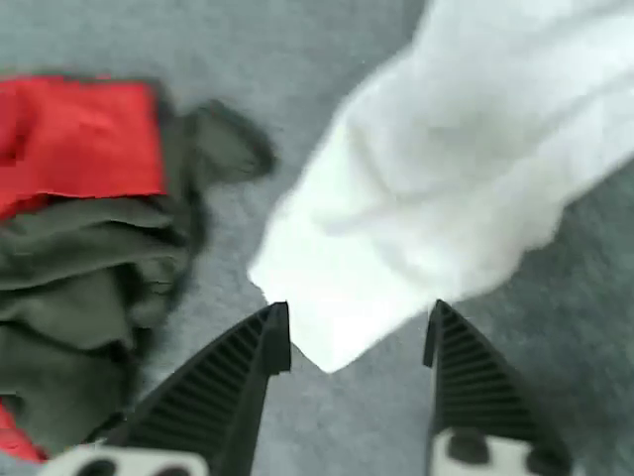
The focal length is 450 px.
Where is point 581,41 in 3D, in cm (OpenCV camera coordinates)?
(14.4, -10.7, 24.2)

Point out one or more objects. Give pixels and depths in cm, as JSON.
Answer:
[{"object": "dark green shirt", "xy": [68, 298], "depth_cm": 24.0}]

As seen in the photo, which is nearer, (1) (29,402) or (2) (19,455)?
(1) (29,402)

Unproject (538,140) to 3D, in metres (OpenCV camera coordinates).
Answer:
(0.121, -0.054, 0.244)

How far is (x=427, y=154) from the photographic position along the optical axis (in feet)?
0.83

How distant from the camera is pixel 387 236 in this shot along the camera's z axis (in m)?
0.25

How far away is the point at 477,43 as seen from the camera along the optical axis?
25.1 cm

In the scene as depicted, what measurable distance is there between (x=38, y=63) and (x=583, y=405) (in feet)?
1.33

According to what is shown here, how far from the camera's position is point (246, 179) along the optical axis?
270mm

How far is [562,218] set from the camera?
245 millimetres

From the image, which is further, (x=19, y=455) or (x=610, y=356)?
(x=19, y=455)

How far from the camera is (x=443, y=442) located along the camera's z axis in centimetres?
7.5

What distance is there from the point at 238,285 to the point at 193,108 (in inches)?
4.58

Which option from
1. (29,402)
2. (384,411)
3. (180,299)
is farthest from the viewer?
(180,299)

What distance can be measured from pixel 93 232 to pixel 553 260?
9.91 inches

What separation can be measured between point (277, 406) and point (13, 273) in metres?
0.17

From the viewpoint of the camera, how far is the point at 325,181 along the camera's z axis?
25.8 centimetres

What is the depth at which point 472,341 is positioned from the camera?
4.24 inches
